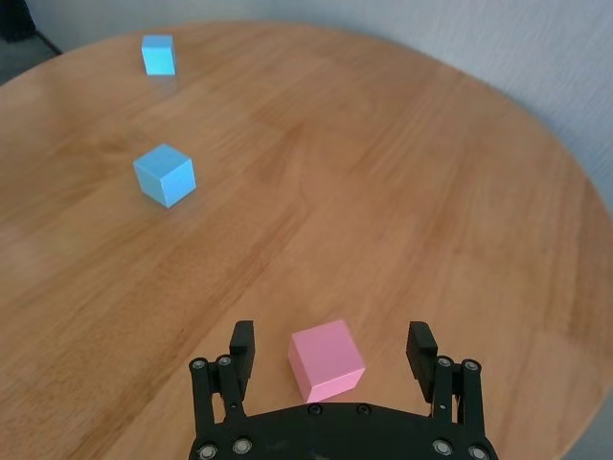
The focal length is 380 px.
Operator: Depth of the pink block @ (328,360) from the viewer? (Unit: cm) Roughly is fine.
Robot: The camera is 19 cm from the pink block @ (328,360).
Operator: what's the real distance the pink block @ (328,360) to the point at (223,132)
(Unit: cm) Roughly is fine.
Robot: It comes to 25 cm.
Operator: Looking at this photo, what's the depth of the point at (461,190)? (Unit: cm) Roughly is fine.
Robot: Close to 34 cm.
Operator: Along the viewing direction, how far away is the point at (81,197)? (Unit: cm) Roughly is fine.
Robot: Roughly 29 cm.
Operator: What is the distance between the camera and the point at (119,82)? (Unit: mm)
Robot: 402 mm, roughly.
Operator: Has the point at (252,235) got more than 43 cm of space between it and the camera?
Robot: Nope.
